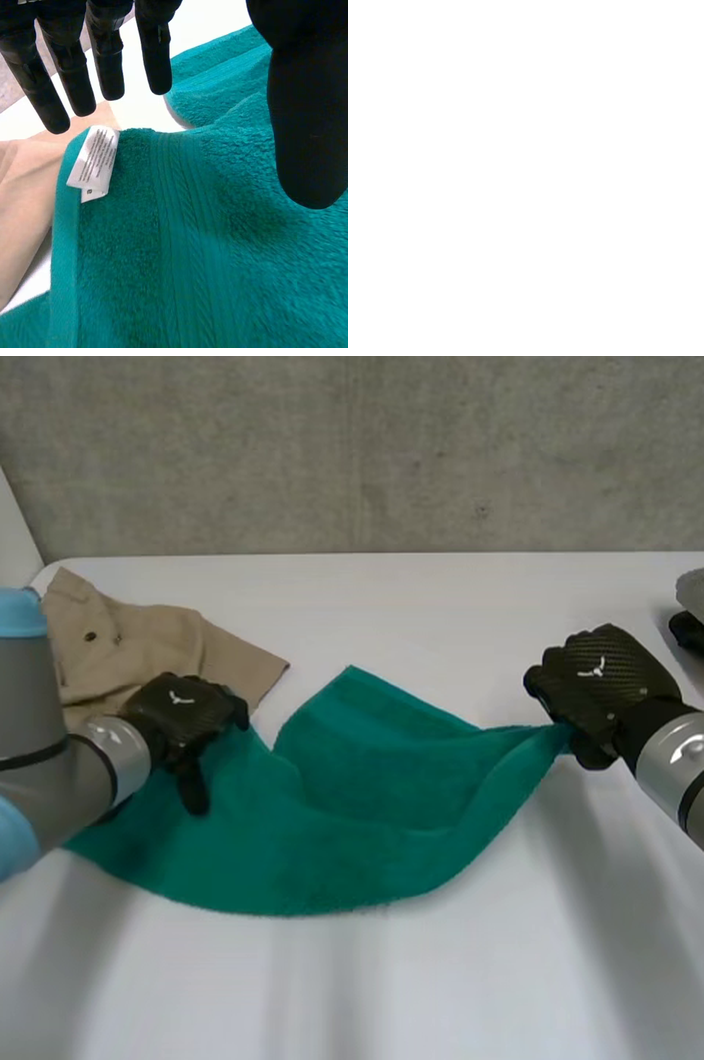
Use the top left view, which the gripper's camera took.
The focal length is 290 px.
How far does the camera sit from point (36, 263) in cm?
19.8

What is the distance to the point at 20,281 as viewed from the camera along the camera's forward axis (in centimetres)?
19.1

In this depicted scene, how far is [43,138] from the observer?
307 mm

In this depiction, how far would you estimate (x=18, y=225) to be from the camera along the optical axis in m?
0.192

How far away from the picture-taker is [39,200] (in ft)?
0.622

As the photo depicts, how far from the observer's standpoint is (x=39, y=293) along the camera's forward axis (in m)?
0.180

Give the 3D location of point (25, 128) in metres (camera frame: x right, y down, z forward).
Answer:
(-0.233, -0.071, 0.432)

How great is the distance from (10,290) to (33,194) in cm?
6.6

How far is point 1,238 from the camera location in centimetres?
19.4

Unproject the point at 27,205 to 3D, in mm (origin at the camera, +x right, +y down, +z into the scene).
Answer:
(-102, 22, 192)

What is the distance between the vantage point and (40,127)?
1.346ft

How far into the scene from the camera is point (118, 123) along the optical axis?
0.963ft

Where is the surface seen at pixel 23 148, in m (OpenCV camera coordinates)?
(-0.120, -0.020, 0.221)
